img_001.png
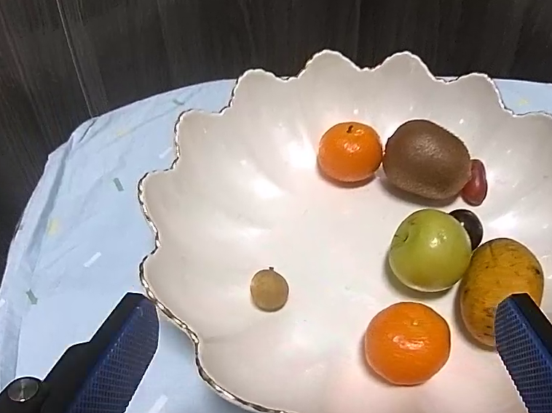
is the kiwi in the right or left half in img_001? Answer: right
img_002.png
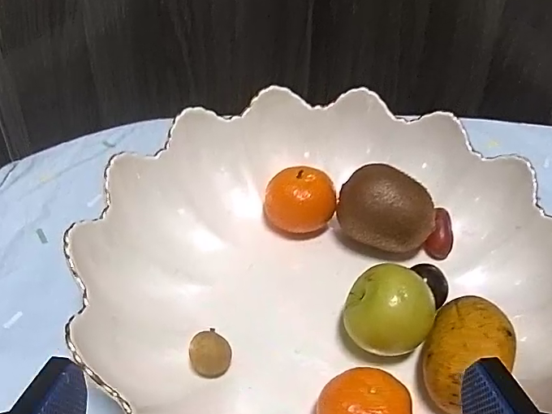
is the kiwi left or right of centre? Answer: right
